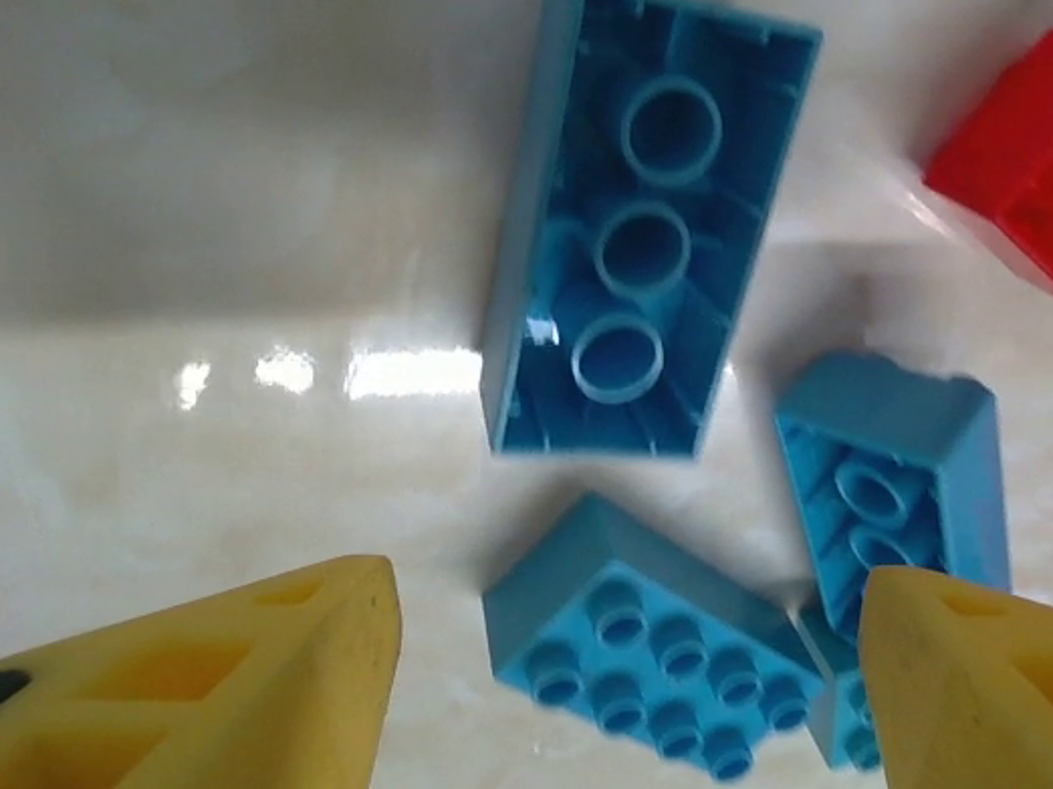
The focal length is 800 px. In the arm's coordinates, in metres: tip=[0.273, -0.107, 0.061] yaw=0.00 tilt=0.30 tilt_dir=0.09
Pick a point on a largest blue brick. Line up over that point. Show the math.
Largest blue brick: at (644, 299)
Spot straight below the gripper: (581, 474)
Gap right in the picture ≈ 0.012 m
Gap up in the picture ≈ 0.024 m
Picture right, in the arm's axes = (cos(yaw), sin(yaw)) = (cos(0.00), sin(0.00)) = (1.000, 0.000)
Picture up, in the arm's axes = (-sin(yaw), cos(yaw)) = (0.000, 1.000)
Move = gap right * picture right + gap up * picture up = 0.012 * (1.000, 0.000) + 0.024 * (0.000, 1.000) = (0.012, 0.024) m
Target = tip + move = (0.273, -0.107) + (0.012, 0.024) = (0.285, -0.083) m
Length of the move = sqrt(0.012^2 + 0.024^2) = 0.027 m
Lined up to begin with (within 0.02 m)? 0.027 >= 0.02, so no
